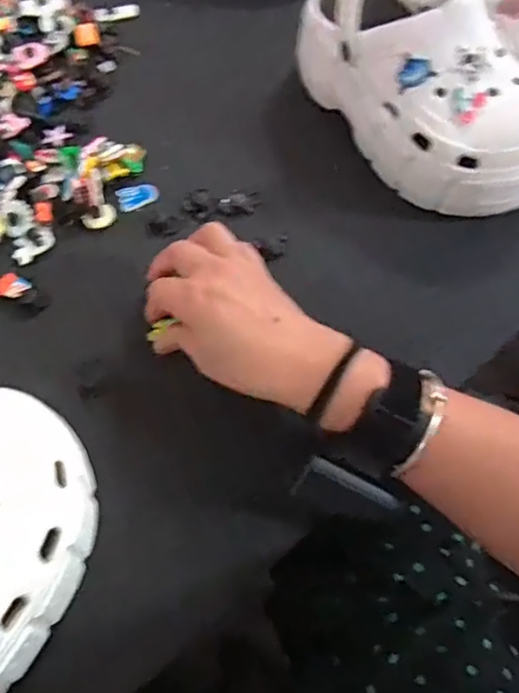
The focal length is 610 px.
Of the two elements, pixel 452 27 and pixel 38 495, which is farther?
pixel 452 27

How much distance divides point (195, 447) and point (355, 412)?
117 mm

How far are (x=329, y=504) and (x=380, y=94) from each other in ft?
1.00

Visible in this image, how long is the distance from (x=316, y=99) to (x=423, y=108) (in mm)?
120

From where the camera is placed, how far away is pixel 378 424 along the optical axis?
354 millimetres

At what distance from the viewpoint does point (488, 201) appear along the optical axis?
1.493ft

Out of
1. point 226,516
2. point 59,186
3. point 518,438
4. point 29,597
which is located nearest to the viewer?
point 29,597

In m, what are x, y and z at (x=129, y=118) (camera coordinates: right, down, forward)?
(-0.160, -0.281, 0.724)

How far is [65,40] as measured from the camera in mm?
560

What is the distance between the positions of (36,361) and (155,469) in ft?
0.46

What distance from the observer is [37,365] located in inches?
18.39

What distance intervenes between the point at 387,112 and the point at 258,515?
0.31 meters

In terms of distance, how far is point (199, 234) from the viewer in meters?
0.41

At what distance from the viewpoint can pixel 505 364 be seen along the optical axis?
1.40m

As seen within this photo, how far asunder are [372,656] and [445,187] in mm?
383

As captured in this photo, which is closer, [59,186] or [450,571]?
[59,186]

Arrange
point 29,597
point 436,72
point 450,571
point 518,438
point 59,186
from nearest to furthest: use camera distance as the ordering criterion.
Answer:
point 29,597 → point 518,438 → point 436,72 → point 59,186 → point 450,571

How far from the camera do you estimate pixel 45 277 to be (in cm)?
47.6

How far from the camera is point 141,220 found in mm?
487

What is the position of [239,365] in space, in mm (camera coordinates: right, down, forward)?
(-13, 11, 370)

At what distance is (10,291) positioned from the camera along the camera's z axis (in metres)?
0.45

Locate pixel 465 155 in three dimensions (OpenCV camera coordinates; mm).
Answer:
(146, -137, 448)
